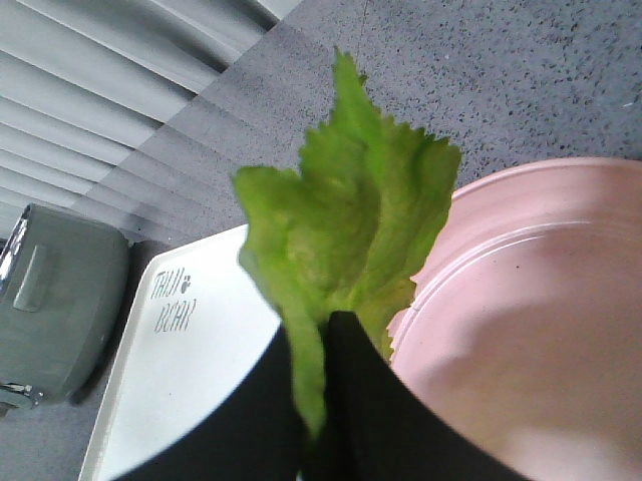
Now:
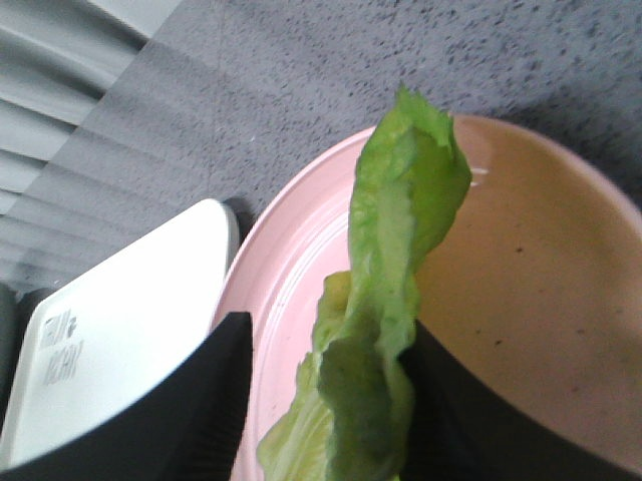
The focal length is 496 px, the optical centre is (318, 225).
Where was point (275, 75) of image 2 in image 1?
[421, 79]
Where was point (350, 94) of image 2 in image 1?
[510, 113]
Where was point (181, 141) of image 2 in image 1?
[309, 128]
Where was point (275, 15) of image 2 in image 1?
[426, 18]
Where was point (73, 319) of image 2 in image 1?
[187, 277]
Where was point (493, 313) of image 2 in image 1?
out of view
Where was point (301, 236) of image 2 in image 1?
[451, 249]
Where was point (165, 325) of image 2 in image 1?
hidden
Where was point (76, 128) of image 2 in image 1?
[196, 97]
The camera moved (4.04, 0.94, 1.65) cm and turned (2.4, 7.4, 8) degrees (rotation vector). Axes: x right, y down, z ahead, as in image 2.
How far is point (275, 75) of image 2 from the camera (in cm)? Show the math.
Match in image 1: (421, 79)
Lens distortion: small
Without the rotation = (421, 79) rotated by (-2.4, -7.4, -8) degrees = (336, 95)
Disparity in x = 336 - 275 = 61 px
Pixels from centre = 336 - 318 = 18 px
Depth = (focal length × move right - pixels from centre × move ahead) / disparity = (496 × 4.04 - 18 × 1.65) / 61 = (2003.84 - 29.7) / 61 = 1974.14 / 61 = 32.4 cm
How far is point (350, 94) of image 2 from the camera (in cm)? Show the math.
Match in image 1: (510, 113)
Lens distortion: small
Without the rotation = (510, 113) rotated by (-2.4, -7.4, -8) degrees = (423, 118)
Disparity in x = 423 - 350 = 73 px
Pixels from centre = 423 - 318 = 105 px
Depth = (focal length × move right - pixels from centre × move ahead) / disparity = (496 × 4.04 - 105 × 1.65) / 73 = (2003.84 - 173.25) / 73 = 1830.59 / 73 = 25.1 cm
